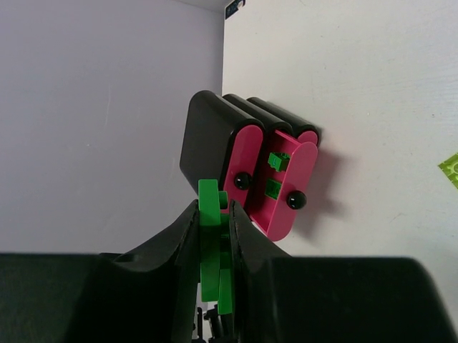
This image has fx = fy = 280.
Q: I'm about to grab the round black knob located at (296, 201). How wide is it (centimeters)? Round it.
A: 3 cm
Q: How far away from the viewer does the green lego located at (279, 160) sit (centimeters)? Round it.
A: 45 cm
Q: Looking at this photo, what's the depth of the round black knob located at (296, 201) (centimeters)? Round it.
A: 42 cm
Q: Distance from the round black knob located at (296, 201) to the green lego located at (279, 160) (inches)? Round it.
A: 3 in
